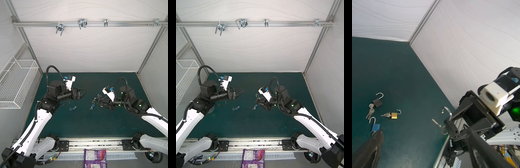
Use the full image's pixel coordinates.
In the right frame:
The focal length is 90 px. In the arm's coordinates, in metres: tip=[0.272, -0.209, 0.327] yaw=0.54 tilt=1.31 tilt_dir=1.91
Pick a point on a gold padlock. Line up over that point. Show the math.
Gold padlock: at (394, 115)
Going straight down, the gripper lands at: (357, 165)
Offset right in the picture ~ 0.075 m
Offset up in the picture ~ 0.160 m
Picture right, in the arm's axes = (cos(yaw), sin(yaw)) = (cos(0.54), sin(0.54)) = (0.858, 0.514)
Picture up, in the arm's axes = (-sin(yaw), cos(yaw)) = (-0.514, 0.858)
Move = offset right * picture right + offset up * picture up = 0.075 * (0.858, 0.514) + 0.160 * (-0.514, 0.858) = (-0.018, 0.176) m
Target = tip + move = (0.272, -0.209) + (-0.018, 0.176) = (0.254, -0.033) m
Length of the move = sqrt((-0.018)**2 + 0.176**2) = 0.177 m
Lined up already (within 0.02 m)? 0.177 >= 0.02, so no
